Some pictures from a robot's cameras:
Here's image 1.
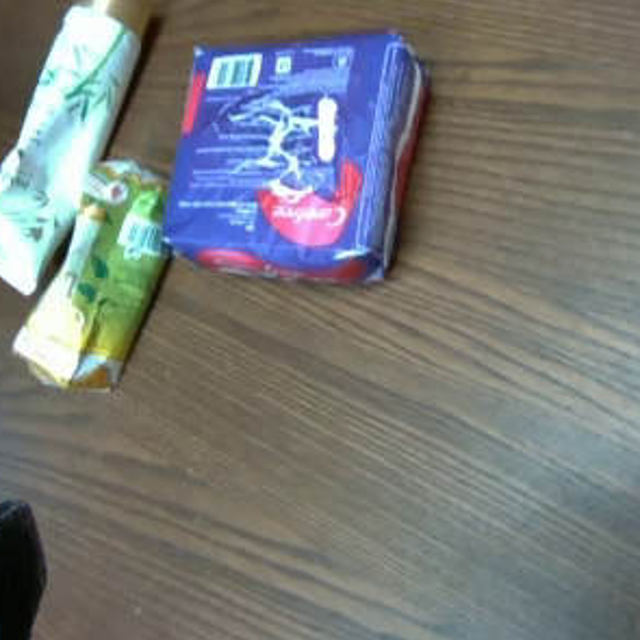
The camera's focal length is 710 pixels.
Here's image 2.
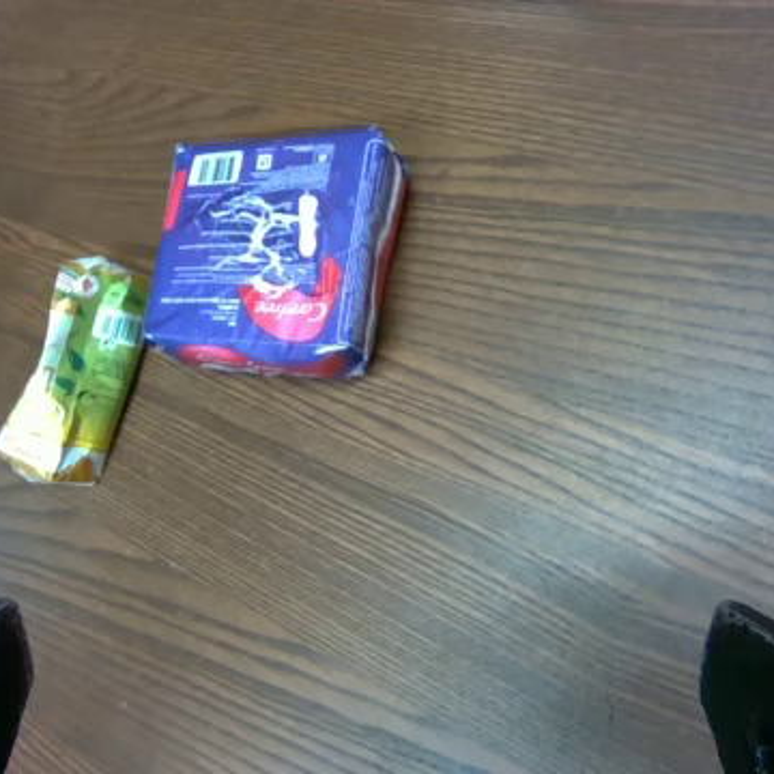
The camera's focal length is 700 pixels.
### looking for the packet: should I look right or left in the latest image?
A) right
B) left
B

